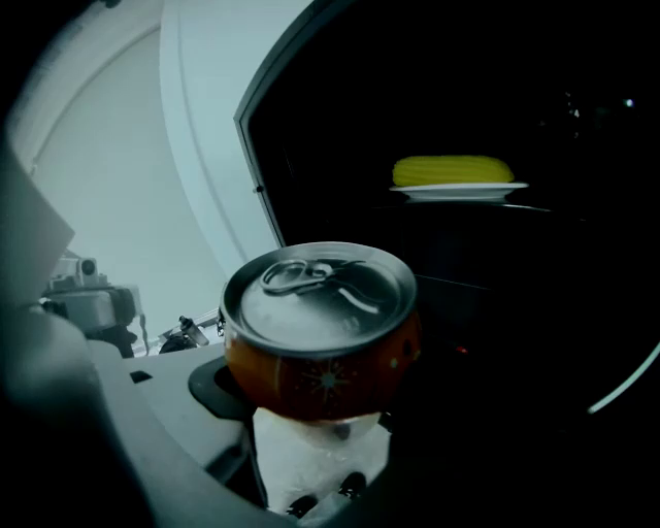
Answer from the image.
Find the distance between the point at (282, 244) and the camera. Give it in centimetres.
20.1 centimeters

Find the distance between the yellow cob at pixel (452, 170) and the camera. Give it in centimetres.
13.6 centimeters

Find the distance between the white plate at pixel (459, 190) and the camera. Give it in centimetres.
12.6 centimeters

